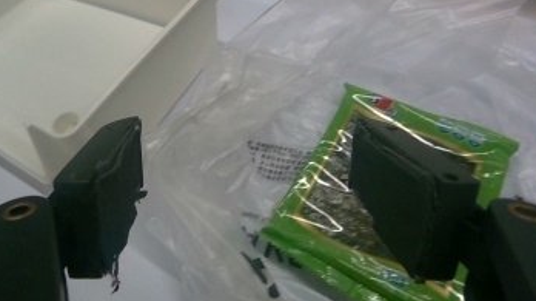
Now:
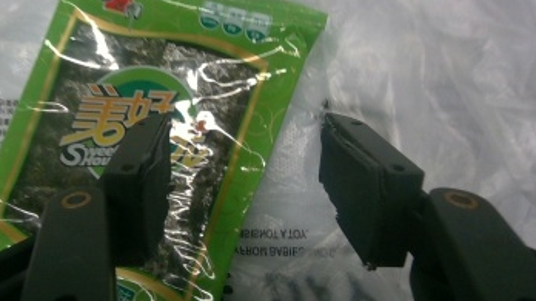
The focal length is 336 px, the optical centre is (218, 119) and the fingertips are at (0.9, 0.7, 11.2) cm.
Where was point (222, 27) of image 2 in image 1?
[451, 134]
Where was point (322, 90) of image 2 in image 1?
[515, 187]
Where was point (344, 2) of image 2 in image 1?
[524, 138]
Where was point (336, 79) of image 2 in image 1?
[528, 183]
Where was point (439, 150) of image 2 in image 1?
out of view
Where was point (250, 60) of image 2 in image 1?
[467, 156]
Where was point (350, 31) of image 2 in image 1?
[535, 156]
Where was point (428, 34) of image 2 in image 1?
out of view
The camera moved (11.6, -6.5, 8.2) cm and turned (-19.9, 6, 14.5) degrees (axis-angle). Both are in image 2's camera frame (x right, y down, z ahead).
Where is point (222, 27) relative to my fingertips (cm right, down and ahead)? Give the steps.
Match in image 1: (451, 134)
Lens distortion: small
Without the rotation = (451, 134) rotated by (19.9, -6, -14.5) degrees = (399, -39)
Shift in x = 399 - 222 = 177 px
Pixels from centre = 399 - 218 = 181 px
Depth = (focal length * move right - pixels from centre * move ahead) / shift = (336 * 11.6 - 181 * 8.2) / 177 = (3897.6 - 1484.2) / 177 = 2413.4 / 177 = 13.6 cm
Right of the camera = (x - centre x) * depth / focal length = (222 - 218) * 13.6 / 336 = 0.2 cm
Down from the camera = (y - centre y) * depth / focal length = (27 - 119) * 13.6 / 336 = -3.7 cm
Offset = (right, down, depth) - fingertips = (0.2, -3.7, 13.6) - (0.9, 0.7, 11.2) = (-0.7, -4.4, 2.4) cm
Would closing now pinch that exact spot? no
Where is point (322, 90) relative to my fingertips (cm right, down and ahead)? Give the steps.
Match in image 1: (515, 187)
Lens distortion: small
Without the rotation = (515, 187) rotated by (19.9, -6, -14.5) degrees = (457, 1)
Shift in x = 457 - 322 = 135 px
Pixels from centre = 457 - 218 = 239 px
Depth = (focal length * move right - pixels from centre * move ahead) / shift = (336 * 11.6 - 239 * 8.2) / 135 = (3897.6 - 1959.8) / 135 = 1937.8 / 135 = 14.4 cm
Right of the camera = (x - centre x) * depth / focal length = (322 - 218) * 14.4 / 336 = 4.5 cm
Down from the camera = (y - centre y) * depth / focal length = (90 - 119) * 14.4 / 336 = -1.2 cm
Offset = (right, down, depth) - fingertips = (4.5, -1.2, 14.4) - (0.9, 0.7, 11.2) = (3.6, -1.9, 3.2) cm
Would closing now pinch that exact spot? no
